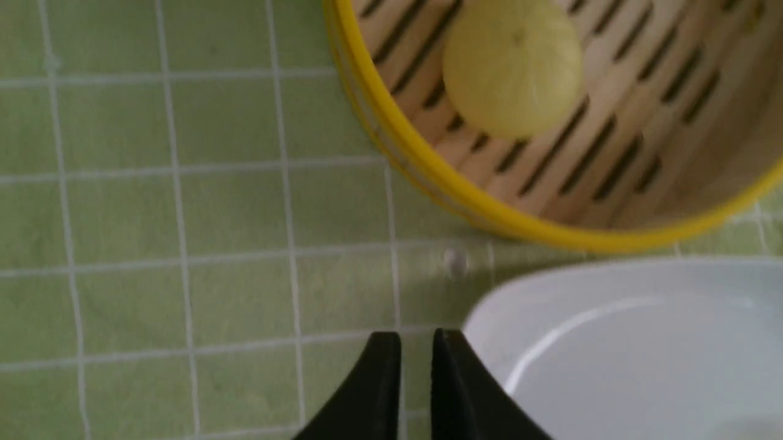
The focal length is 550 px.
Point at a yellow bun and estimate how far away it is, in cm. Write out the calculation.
Position in the image: (512, 68)
Edge pixels: (442, 71), (583, 71)
Span in pixels = 583 - 442 = 141 px
True span: about 5.6 cm
Depth = focal length * true span / span in pixels = 550 * 5.6 / 141 = 21.8 cm
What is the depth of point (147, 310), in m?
0.258
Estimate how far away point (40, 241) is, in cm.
25.1
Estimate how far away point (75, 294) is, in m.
0.254
